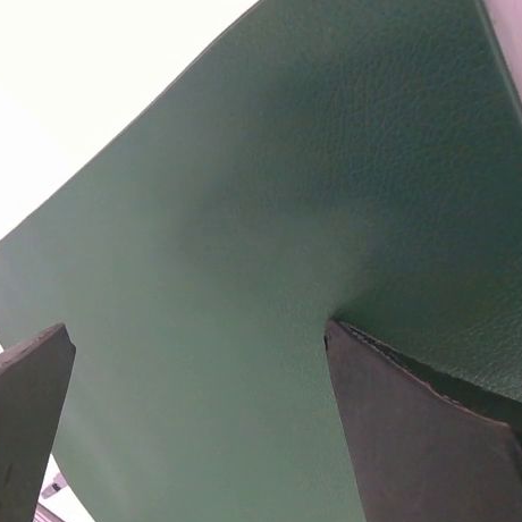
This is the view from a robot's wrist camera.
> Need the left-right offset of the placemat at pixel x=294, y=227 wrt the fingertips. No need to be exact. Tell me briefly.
30mm right to line up with the placemat at pixel x=294, y=227.
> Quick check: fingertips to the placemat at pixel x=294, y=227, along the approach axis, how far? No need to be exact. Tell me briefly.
Approximately 21mm.
